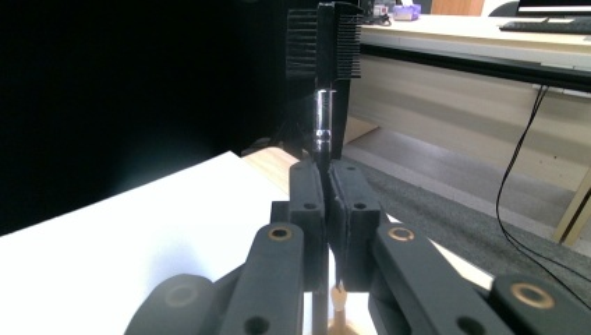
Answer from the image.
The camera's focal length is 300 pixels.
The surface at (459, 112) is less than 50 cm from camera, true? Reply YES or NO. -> NO.
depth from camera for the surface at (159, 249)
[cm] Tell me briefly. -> In this image, the depth of the surface at (159, 249) is roughly 39 cm.
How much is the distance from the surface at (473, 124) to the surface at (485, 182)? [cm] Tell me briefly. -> The straight-line distance between the surface at (473, 124) and the surface at (485, 182) is 44 cm.
